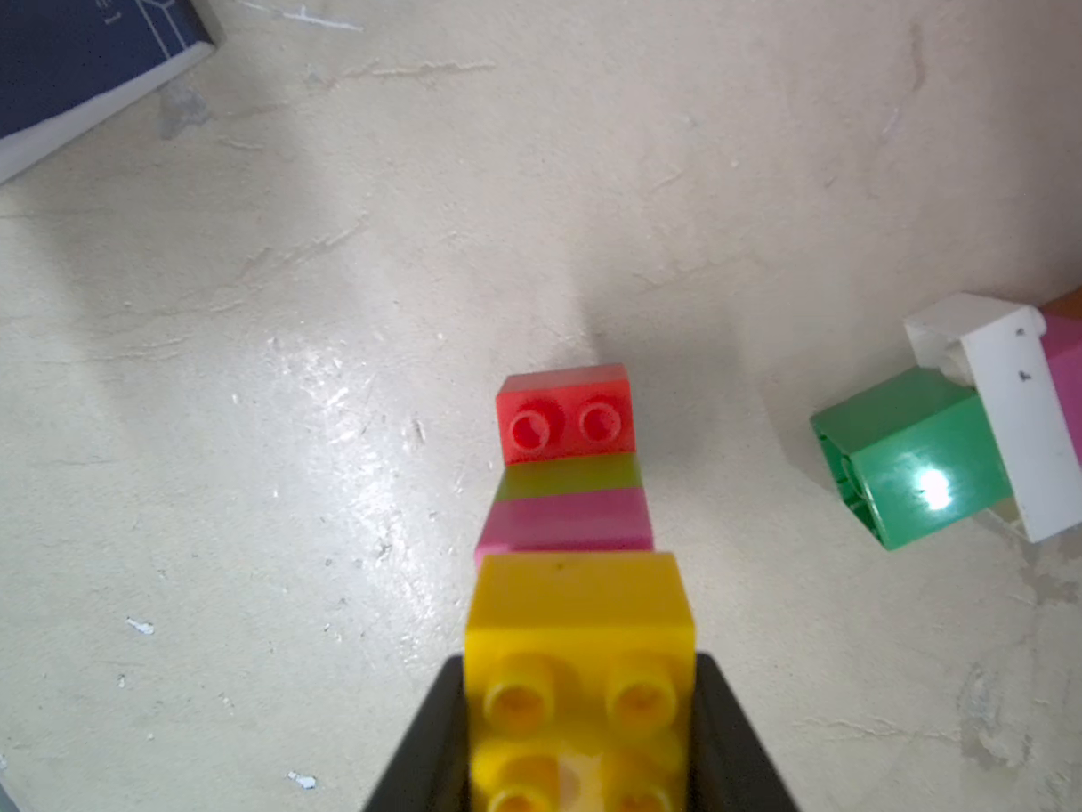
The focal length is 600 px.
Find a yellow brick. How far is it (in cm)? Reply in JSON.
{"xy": [578, 642], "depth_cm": 7.8}
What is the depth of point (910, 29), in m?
0.180
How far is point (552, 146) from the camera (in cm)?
18.6
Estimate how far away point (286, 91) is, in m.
0.182
